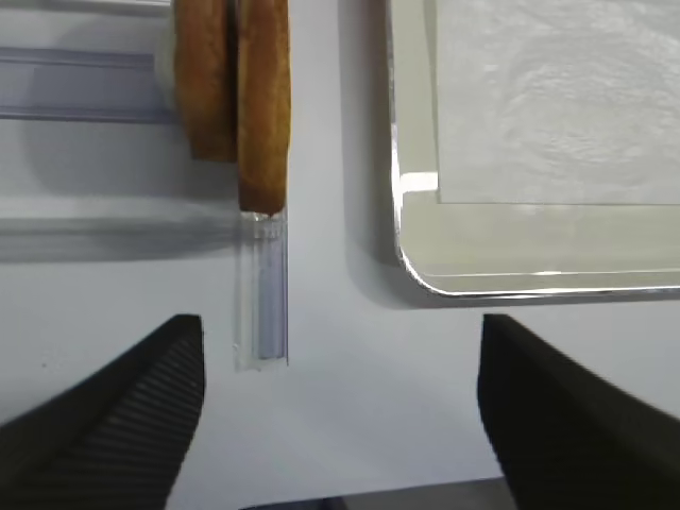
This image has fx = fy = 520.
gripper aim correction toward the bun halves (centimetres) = 2.7 left, 4.8 up
